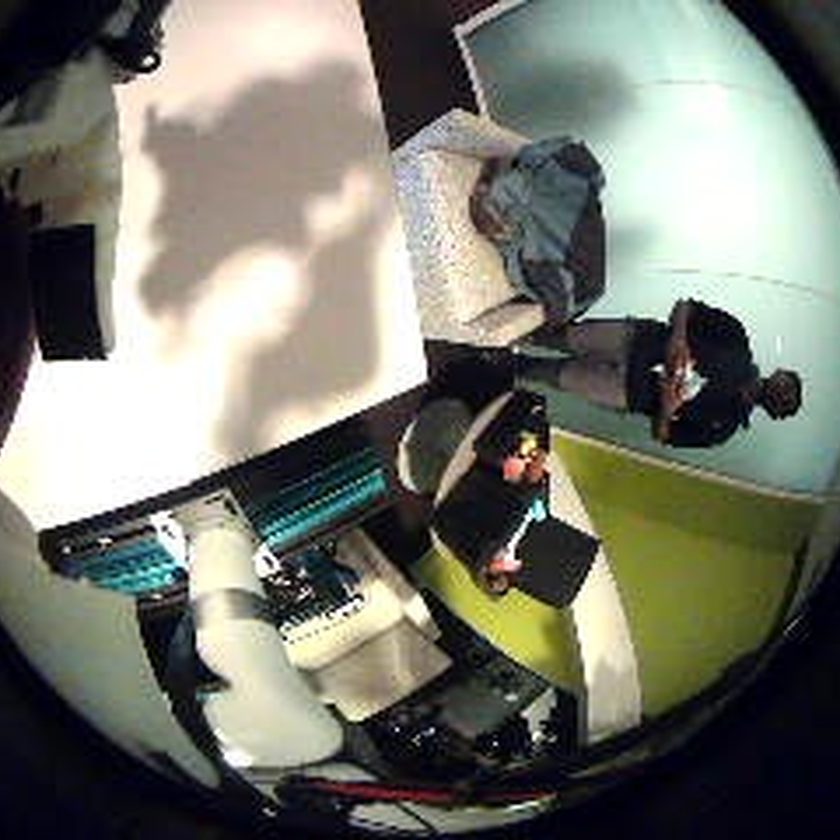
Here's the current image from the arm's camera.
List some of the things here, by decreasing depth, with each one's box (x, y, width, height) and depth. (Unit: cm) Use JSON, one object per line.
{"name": "black box", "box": [472, 392, 78, 74], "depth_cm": 99.3}
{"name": "blue denim jacket", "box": [486, 136, 120, 179], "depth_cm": 92.3}
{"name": "white armchair", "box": [392, 108, 150, 238], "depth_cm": 89.7}
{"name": "black box", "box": [434, 462, 112, 108], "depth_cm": 80.0}
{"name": "black box", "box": [514, 518, 84, 91], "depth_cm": 67.0}

